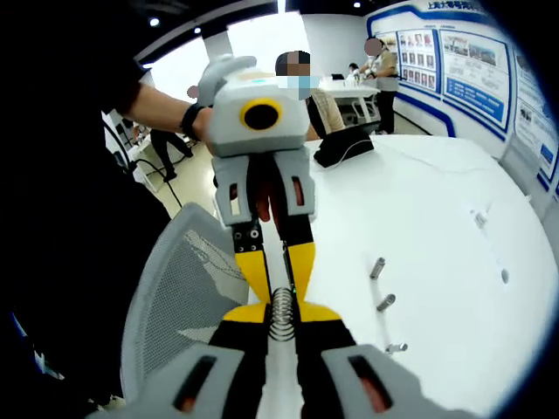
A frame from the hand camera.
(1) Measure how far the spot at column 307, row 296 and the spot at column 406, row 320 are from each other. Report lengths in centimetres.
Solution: 18.0 cm
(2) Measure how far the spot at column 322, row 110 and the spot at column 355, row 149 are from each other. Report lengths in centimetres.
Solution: 39.0 cm
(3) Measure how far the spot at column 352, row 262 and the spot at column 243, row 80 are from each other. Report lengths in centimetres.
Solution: 31.8 cm
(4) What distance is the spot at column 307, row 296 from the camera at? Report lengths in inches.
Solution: 11.3 in
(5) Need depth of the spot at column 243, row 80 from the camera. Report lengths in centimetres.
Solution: 9.3 cm
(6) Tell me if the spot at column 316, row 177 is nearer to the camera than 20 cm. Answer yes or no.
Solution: no
